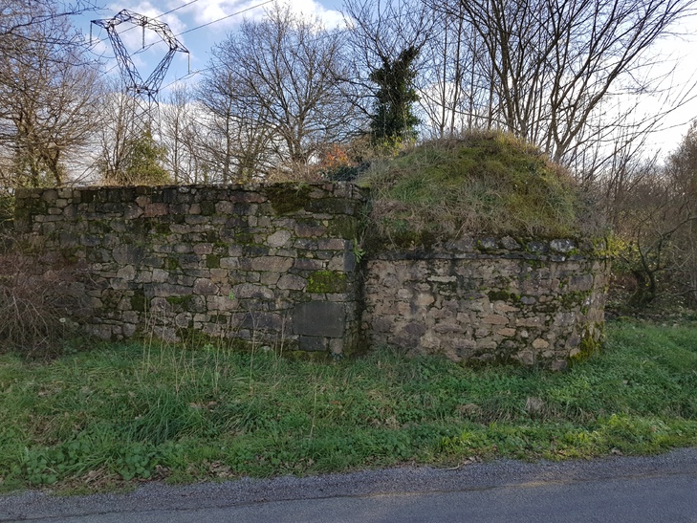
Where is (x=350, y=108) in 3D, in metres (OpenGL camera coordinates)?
(0.07, 5.93, -17.90)

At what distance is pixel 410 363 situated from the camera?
621 cm

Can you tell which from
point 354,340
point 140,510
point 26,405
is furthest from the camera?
point 354,340

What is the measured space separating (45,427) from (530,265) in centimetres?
575

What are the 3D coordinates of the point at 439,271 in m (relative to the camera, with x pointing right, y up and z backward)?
(1.25, -0.13, -6.32)

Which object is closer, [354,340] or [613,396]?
[613,396]

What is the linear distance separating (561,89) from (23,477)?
493 inches

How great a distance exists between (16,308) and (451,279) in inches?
234

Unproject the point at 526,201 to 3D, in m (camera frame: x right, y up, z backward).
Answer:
(2.56, 0.87, -6.63)

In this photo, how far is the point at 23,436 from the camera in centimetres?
416

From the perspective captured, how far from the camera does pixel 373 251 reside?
259 inches

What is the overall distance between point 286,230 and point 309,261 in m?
0.54

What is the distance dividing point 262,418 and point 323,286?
7.24ft

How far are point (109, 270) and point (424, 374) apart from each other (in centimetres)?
504

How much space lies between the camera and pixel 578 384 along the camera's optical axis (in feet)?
18.8

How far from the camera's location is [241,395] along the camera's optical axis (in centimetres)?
494

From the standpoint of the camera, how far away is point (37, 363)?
6.01 m

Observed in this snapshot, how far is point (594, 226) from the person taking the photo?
658 cm

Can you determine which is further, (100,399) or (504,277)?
(504,277)

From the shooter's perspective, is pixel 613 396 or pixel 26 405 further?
pixel 613 396

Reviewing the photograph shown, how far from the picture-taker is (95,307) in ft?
23.8

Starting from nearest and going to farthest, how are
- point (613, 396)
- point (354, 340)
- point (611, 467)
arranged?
point (611, 467)
point (613, 396)
point (354, 340)

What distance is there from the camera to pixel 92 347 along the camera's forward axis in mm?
6926
